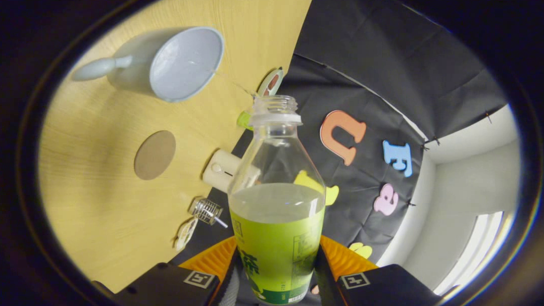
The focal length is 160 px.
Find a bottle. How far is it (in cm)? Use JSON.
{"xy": [275, 205], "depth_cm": 8.5}
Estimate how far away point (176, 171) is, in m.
0.404
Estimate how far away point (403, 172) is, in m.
1.014
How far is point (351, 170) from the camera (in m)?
0.926
